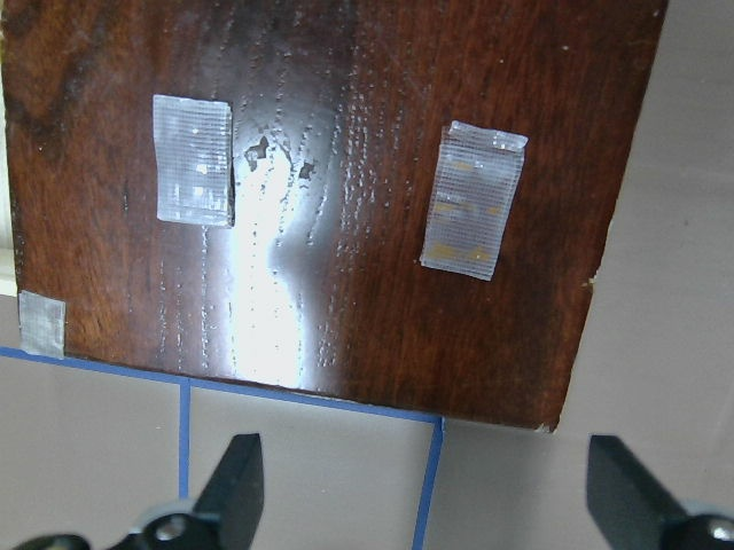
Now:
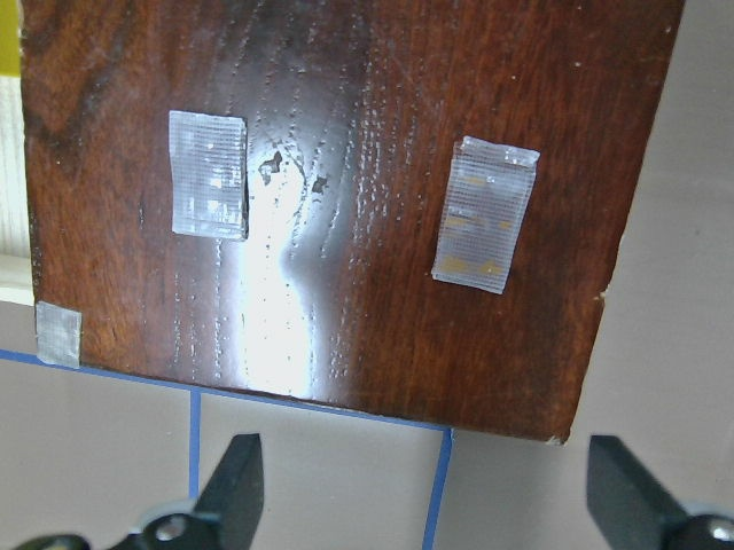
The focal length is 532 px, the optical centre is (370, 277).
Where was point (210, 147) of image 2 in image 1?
[195, 132]
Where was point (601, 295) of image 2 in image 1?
[590, 281]
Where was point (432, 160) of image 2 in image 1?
[420, 146]
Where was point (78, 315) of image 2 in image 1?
[62, 305]
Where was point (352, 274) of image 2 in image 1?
[340, 261]
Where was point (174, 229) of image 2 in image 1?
[159, 216]
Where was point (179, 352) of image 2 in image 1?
[165, 341]
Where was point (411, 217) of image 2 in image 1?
[399, 203]
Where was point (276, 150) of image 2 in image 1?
[263, 135]
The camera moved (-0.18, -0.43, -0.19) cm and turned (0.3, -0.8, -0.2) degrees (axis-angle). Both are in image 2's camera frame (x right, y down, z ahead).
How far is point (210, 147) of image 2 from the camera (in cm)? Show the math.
Same point in image 1: (195, 132)
Lens distortion: small
Without the rotation = (195, 132) rotated by (-0.3, 0.8, 0.2) degrees = (204, 135)
Disparity in y = 135 - 147 = -12 px
Pixels from centre = 135 - 277 = -142 px
Depth = (focal length × move down - pixels from centre × move ahead) / disparity = (532 × (-0.43) - (-142) × (-0.19)) / (-12) = (-228.76 - 26.98) / (-12) = -255.74 / (-12) = 21.3 cm
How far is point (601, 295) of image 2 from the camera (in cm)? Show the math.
Same point in image 1: (590, 281)
Lens distortion: small
Without the rotation = (590, 281) rotated by (-0.3, 0.8, 0.2) degrees = (599, 285)
Disparity in y = 285 - 295 = -10 px
Pixels from centre = 285 - 277 = 8 px
Depth = (focal length × move down - pixels from centre × move ahead) / disparity = (532 × (-0.43) - 8 × (-0.19)) / (-10) = (-228.76 - (-1.52)) / (-10) = -227.24 / (-10) = 22.7 cm
